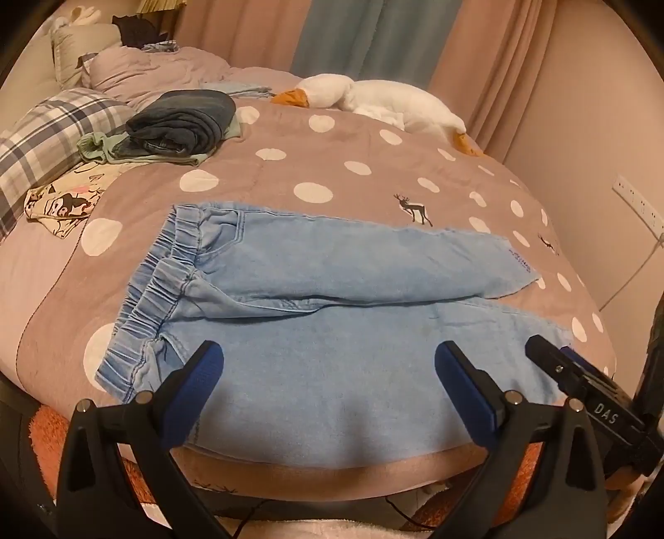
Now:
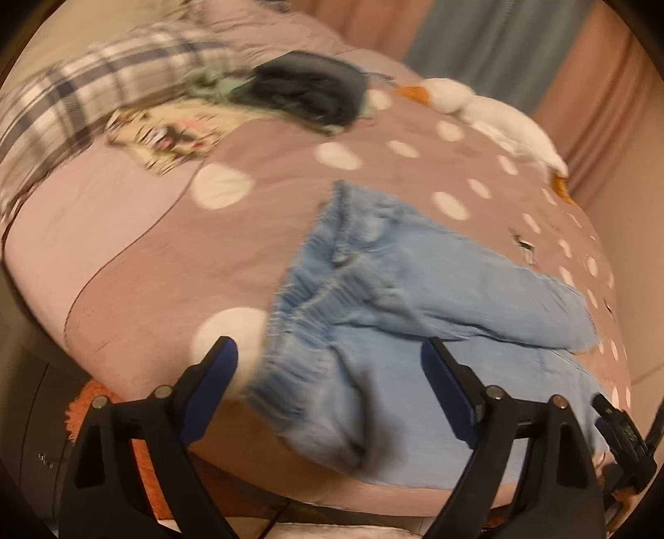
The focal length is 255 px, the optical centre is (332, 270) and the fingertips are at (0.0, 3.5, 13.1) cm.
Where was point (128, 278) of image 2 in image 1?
[45, 322]
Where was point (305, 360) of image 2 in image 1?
[132, 346]
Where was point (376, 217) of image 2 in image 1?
[213, 224]
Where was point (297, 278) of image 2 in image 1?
[129, 291]
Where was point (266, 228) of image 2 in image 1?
[128, 260]
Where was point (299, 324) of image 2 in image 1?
[128, 323]
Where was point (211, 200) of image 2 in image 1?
[95, 249]
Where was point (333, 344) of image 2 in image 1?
[162, 335]
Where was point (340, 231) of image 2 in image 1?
[171, 245]
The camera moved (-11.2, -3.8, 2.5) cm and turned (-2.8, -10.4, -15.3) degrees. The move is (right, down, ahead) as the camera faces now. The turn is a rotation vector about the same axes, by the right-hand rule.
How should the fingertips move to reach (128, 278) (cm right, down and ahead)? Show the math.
Same point in image 1: (45, 322)
Lens distortion: too large to triangulate
Estimated depth ≈ 15.3 cm
Right of the camera ≈ -16.0 cm
Down from the camera ≈ 0.6 cm
From the fingertips = (right, down, depth) - fingertips = (-16.0, 0.6, 15.3) - (0.0, 3.5, 13.1) = (-16.0, -2.9, 2.2) cm
Between the fingers? no
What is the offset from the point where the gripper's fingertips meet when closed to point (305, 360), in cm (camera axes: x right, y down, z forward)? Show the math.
Same point in image 1: (132, 346)
Lens distortion: too large to triangulate
Estimated depth ≈ 13.5 cm
Right of the camera ≈ -1.5 cm
Down from the camera ≈ 5.0 cm
From the fingertips = (right, down, depth) - fingertips = (-1.5, 5.0, 13.5) - (0.0, 3.5, 13.1) = (-1.5, 1.5, 0.4) cm
Between the fingers? maybe
